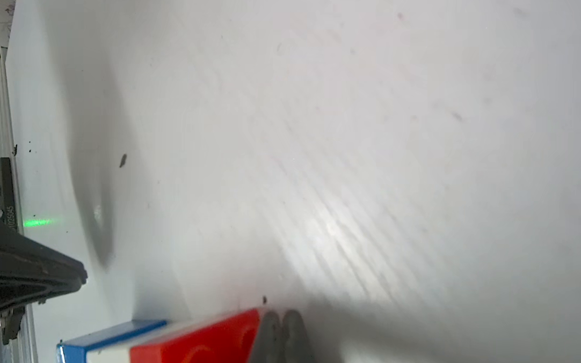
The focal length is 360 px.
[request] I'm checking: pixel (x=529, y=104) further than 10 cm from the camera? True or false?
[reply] False
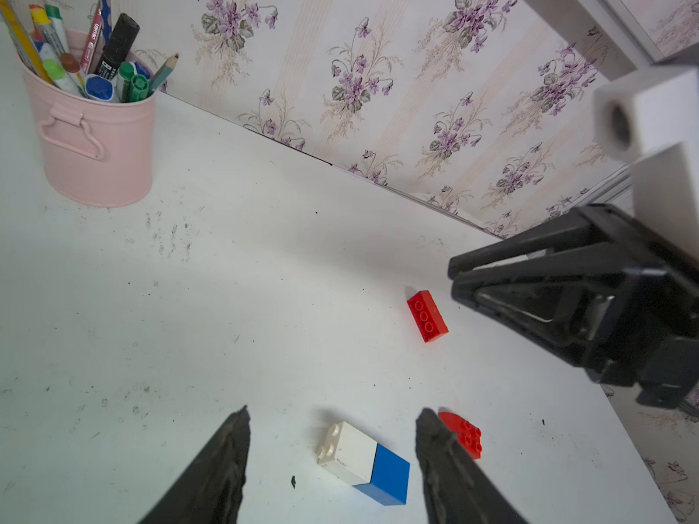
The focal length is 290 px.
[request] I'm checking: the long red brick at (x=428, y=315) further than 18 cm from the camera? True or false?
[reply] True
